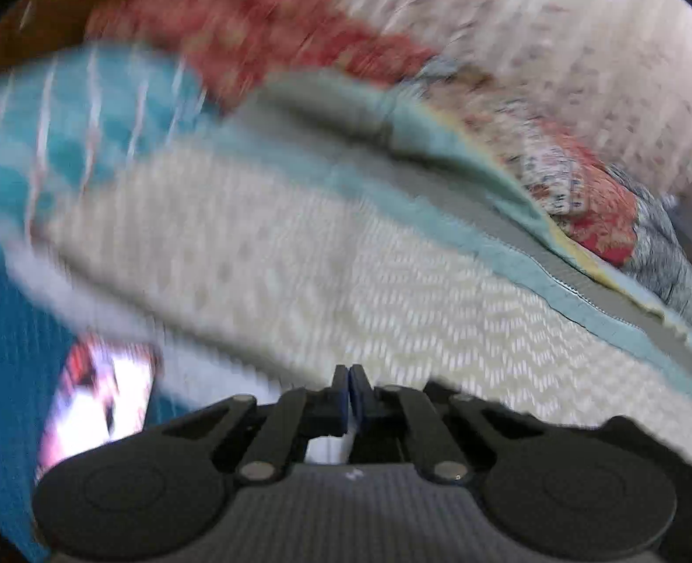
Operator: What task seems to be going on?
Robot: The gripper seems to be handling or reaching for dark fabric, perhaps to tidy or fold it.
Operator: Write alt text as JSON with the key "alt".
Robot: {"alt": "A black gripper near dark fabric, with a zigzag-patterned cover, colourful bedding and a lit phone in view"}
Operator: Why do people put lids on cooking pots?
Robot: A lid traps heat and steam, so food cooks faster and uses less energy.
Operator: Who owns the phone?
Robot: Can't tell from the photo.
Operator: Say how far point (421, 446) is from the beige patterned bedspread located at (301, 267).
Robot: It's about 24.1 cm.
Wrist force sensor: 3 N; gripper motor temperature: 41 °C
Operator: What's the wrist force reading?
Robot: The wrist force sensor reads 3 N.
